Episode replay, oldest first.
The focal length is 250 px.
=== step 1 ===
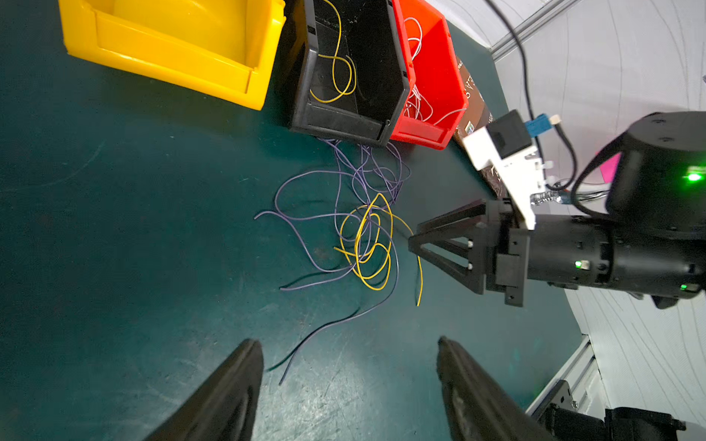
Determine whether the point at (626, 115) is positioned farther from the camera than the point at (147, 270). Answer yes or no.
Yes

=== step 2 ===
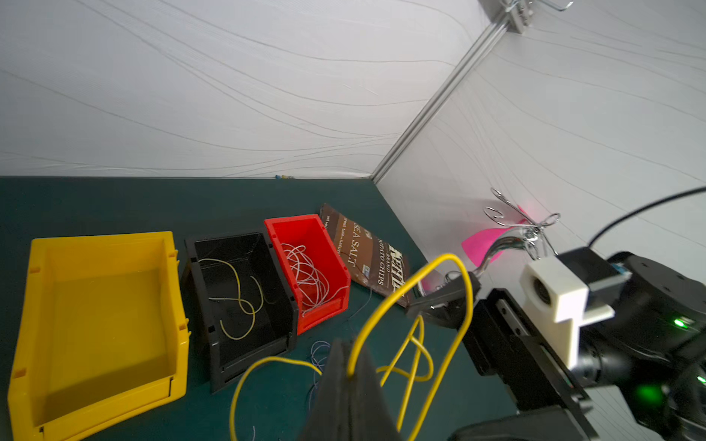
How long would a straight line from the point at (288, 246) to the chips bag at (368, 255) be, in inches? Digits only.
7.8

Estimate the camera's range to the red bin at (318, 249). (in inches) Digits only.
20.0

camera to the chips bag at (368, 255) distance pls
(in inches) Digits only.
24.2

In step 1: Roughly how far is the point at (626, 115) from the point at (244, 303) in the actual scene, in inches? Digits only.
31.1

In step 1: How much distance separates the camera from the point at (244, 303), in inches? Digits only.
7.9

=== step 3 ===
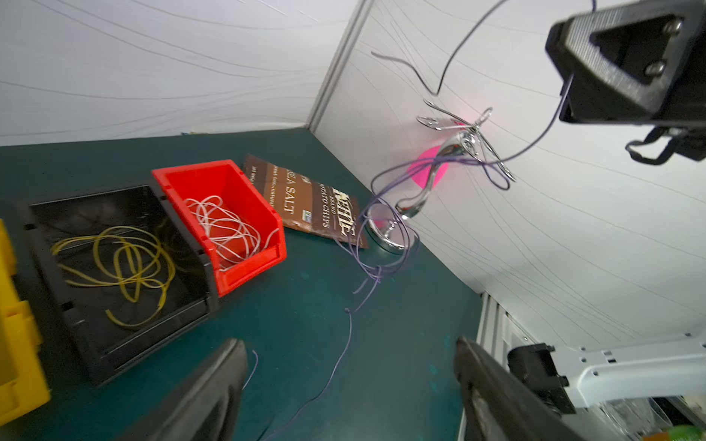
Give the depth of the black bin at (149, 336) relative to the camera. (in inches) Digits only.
10.2

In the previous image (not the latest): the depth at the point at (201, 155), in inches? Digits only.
19.3

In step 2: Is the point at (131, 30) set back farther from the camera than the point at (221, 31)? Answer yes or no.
No

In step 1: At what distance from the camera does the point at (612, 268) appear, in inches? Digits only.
7.3

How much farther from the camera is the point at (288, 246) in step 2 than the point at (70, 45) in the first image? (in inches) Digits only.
14.4

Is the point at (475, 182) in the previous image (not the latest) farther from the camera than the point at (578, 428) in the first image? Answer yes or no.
Yes

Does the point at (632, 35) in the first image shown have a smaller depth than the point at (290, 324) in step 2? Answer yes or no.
No

